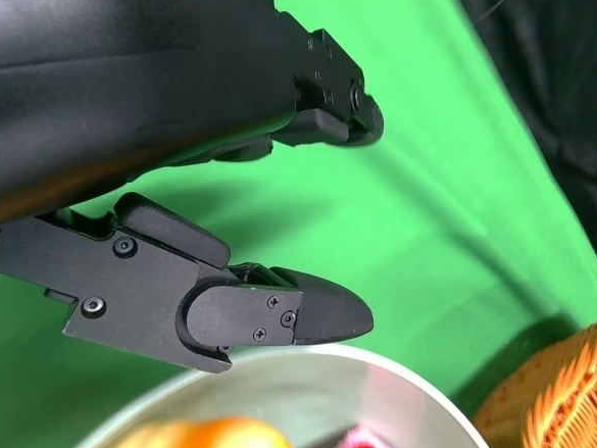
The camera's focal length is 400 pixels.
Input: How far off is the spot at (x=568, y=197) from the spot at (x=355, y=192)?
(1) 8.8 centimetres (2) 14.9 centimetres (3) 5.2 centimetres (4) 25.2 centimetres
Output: 4
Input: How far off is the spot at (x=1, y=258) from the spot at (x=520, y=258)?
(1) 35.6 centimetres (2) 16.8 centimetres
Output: 1
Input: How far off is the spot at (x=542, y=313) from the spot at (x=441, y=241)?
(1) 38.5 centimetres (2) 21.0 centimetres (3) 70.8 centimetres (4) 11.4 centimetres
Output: 4
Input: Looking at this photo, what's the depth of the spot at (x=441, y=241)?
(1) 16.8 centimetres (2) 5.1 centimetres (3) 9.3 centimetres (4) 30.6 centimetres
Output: 4
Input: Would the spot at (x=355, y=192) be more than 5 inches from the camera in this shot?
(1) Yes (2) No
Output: 1
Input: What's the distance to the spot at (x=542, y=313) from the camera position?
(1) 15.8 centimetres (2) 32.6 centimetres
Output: 2
